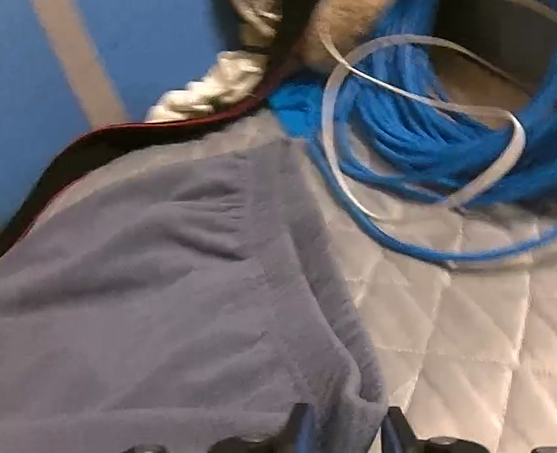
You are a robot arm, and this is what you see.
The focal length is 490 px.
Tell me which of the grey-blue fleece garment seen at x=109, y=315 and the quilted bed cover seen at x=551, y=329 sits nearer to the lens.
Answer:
the quilted bed cover
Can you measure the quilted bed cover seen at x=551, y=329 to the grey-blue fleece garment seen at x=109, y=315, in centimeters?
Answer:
27.1cm
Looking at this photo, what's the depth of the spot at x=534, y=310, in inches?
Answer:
8.9in
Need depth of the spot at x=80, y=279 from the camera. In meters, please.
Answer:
0.346m
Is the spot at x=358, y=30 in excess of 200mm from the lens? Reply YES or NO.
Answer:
YES
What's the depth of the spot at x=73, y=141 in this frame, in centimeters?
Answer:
53.3cm
